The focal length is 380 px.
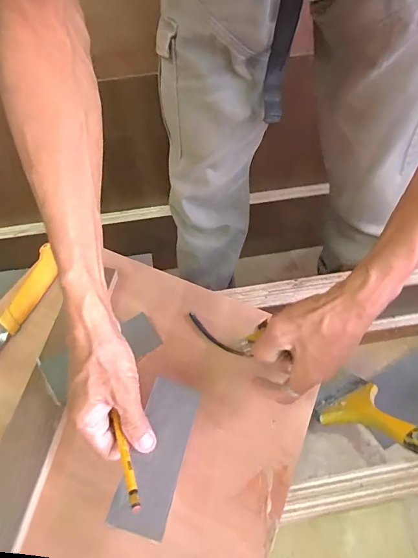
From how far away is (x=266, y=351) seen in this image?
13.27 inches

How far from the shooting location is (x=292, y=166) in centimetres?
108.0

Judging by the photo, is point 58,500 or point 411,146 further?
point 411,146

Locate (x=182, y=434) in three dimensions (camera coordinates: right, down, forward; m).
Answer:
(-0.025, 0.146, 0.353)

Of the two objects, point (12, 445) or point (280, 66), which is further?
point (280, 66)

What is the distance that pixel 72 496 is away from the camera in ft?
1.191

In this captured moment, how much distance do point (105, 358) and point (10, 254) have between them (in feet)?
3.476

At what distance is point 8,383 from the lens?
0.425 meters

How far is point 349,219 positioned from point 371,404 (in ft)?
0.838

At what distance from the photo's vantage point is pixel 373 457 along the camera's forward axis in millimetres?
542

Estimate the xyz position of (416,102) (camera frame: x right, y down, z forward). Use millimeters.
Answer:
(236, -200, 428)

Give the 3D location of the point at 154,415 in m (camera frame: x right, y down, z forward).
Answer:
(-0.052, 0.130, 0.360)

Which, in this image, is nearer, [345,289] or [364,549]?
[345,289]

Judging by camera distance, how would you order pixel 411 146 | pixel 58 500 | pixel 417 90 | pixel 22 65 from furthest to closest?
pixel 411 146
pixel 417 90
pixel 58 500
pixel 22 65

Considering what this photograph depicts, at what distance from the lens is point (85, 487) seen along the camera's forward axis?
1.216ft

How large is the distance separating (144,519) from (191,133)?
0.438 meters

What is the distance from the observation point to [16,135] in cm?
30.7

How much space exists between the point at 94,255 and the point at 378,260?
0.233 m

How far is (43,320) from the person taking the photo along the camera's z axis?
1.537ft

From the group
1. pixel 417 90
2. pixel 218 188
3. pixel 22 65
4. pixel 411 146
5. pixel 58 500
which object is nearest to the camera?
pixel 22 65

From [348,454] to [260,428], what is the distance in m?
0.224

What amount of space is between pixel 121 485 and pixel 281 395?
0.164 meters

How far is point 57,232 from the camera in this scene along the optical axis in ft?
1.025
